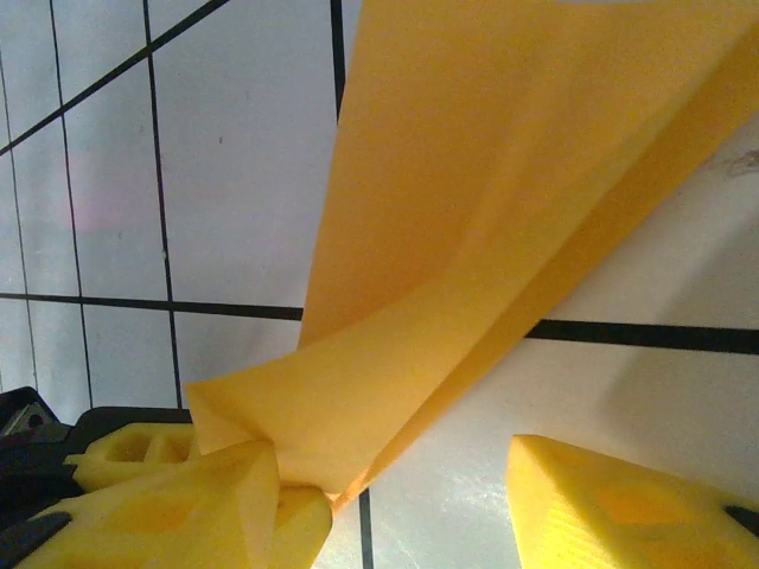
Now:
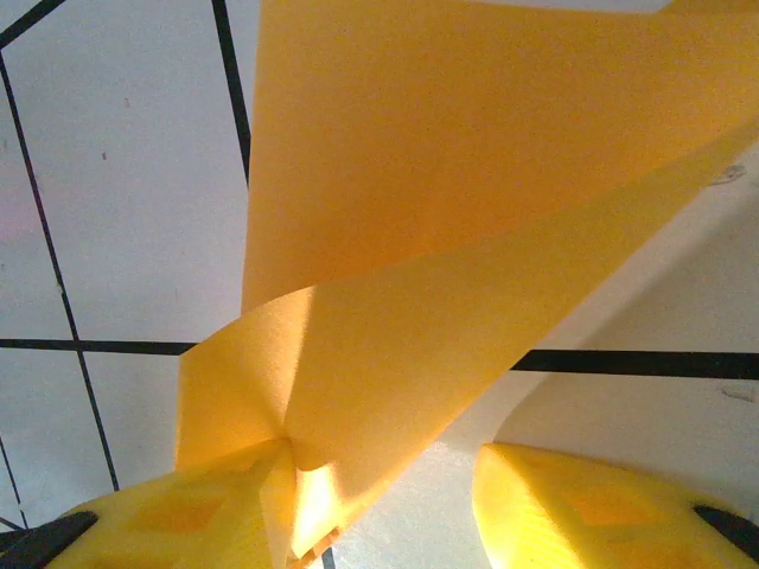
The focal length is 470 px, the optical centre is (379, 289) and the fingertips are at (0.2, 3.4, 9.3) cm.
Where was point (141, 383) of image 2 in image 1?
[218, 341]
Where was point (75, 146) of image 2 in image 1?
[198, 132]
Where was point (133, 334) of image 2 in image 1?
[218, 299]
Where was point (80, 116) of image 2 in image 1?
[206, 107]
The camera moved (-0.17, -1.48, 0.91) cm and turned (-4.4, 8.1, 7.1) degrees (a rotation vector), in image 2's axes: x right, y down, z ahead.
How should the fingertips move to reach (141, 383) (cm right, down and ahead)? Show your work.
Same point in image 1: (218, 341)
Lens distortion: small
Without the rotation = (218, 341) rotated by (4.4, -8.1, -7.1) degrees = (147, 332)
Shift in y = 332 - 383 = -51 px
Pixels from centre = 332 - 289 = 43 px
Depth = (focal length * move down - pixels from centre * move ahead) / shift = (470 * (-1.48) - 43 * 0.91) / (-51) = (-695.6 - 39.13) / (-51) = -734.73 / (-51) = 14.4 cm
Right of the camera = (x - centre x) * depth / focal length = (141 - 379) * 14.4 / 470 = -7.3 cm
Down from the camera = (y - centre y) * depth / focal length = (383 - 289) * 14.4 / 470 = 2.9 cm
From the fingertips = (right, down, depth) - fingertips = (-7.3, 2.9, 14.4) - (0.2, 3.4, 9.3) = (-7.5, -0.5, 5.1) cm
Between the fingers? no
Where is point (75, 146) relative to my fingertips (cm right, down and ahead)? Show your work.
Same point in image 1: (198, 132)
Lens distortion: small
Without the rotation = (198, 132) rotated by (4.4, -8.1, -7.1) degrees = (87, 108)
Shift in y = 108 - 146 = -38 px
Pixels from centre = 108 - 289 = -181 px
Depth = (focal length * move down - pixels from centre * move ahead) / shift = (470 * (-1.48) - (-181) * 0.91) / (-38) = (-695.6 - (-164.71)) / (-38) = -530.89 / (-38) = 14.0 cm
Right of the camera ~ -9.2 cm
Down from the camera ~ -4.3 cm
From the fingertips = (right, down, depth) - fingertips = (-9.2, -4.3, 14.0) - (0.2, 3.4, 9.3) = (-9.4, -7.7, 4.7) cm
Between the fingers? no
